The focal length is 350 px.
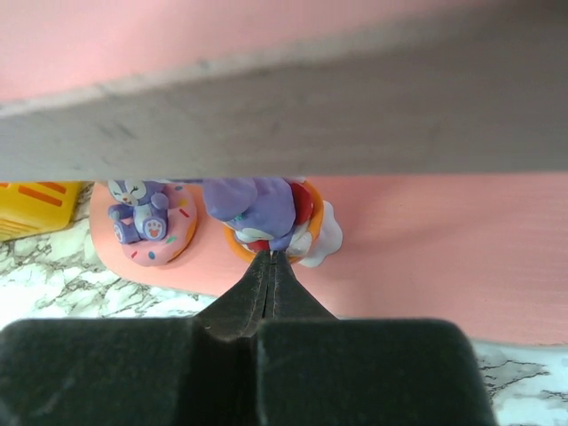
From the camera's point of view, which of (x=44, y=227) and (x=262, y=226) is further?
(x=44, y=227)

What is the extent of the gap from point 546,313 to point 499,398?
4.9 centimetres

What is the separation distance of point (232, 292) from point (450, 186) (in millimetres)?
132

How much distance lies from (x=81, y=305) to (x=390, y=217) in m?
0.271

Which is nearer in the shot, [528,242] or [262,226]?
[262,226]

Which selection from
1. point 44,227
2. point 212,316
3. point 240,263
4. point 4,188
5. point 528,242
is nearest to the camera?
point 212,316

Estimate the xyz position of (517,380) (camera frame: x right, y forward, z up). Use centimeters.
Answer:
(10.8, 16.0, -7.7)

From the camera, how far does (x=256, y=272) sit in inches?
4.64

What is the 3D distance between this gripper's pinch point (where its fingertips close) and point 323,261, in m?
0.050

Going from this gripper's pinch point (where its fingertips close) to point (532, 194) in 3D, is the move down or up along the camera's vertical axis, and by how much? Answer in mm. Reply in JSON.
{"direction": "up", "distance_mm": 29}

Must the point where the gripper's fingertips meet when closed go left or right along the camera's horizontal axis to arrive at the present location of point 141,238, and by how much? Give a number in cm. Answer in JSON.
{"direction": "left", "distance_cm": 8.9}

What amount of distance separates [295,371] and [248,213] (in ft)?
0.292

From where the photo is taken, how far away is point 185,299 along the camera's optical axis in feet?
0.838

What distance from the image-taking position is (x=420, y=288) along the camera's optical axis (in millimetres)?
166

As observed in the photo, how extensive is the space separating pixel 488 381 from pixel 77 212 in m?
0.368

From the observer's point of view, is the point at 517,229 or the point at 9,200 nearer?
the point at 517,229

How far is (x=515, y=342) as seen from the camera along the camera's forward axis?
14.3 centimetres

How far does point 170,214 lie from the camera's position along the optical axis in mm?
221

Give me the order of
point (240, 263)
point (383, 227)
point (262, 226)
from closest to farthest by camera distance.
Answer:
point (262, 226)
point (383, 227)
point (240, 263)

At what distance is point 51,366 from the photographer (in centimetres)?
3.1

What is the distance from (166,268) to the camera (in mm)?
235

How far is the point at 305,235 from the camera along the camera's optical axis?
144 millimetres

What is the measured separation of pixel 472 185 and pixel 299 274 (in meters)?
0.100

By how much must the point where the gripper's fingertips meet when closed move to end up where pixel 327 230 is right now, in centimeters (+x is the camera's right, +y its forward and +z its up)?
(2.7, 3.0, 1.2)

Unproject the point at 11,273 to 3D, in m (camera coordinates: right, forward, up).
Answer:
(-0.287, 0.360, -0.062)

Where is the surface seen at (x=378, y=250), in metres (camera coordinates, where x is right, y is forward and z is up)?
(0.048, 0.181, -0.019)

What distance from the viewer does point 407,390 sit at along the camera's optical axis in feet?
0.098
